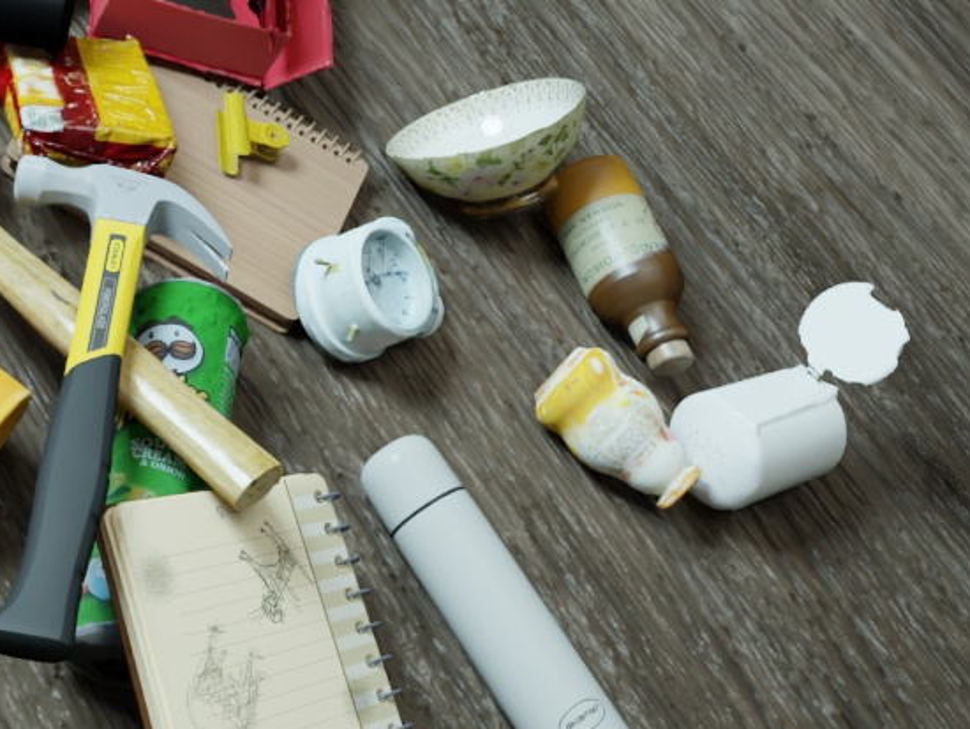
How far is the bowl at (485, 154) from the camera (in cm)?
112.9
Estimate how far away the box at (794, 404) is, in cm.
105.9
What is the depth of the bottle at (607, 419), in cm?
103.1
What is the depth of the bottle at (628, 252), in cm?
112.6
